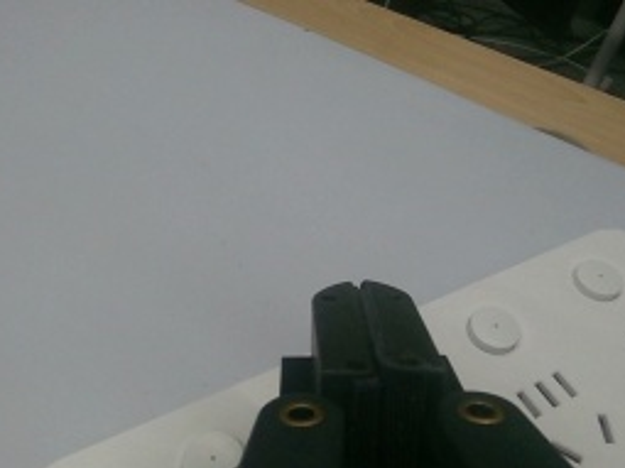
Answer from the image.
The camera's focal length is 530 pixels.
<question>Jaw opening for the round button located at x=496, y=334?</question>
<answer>0.6 in</answer>
